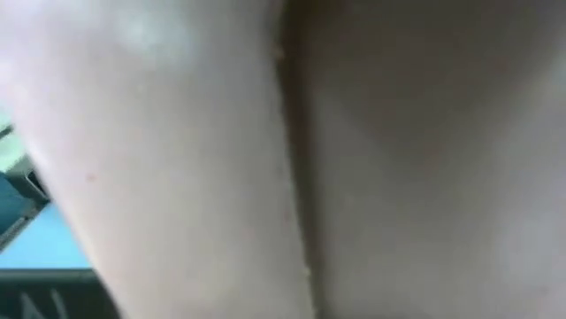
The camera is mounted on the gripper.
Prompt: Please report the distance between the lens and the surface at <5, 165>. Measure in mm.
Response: I'd estimate 313 mm.

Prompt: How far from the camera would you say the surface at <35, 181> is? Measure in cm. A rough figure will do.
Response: About 32 cm from the camera.

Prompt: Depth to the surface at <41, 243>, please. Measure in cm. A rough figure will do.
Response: The depth is 30 cm.

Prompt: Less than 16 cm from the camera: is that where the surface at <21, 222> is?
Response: No.

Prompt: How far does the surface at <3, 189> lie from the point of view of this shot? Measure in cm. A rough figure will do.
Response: I'd say 33 cm.

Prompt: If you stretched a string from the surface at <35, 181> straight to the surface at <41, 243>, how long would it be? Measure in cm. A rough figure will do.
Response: Around 7 cm.

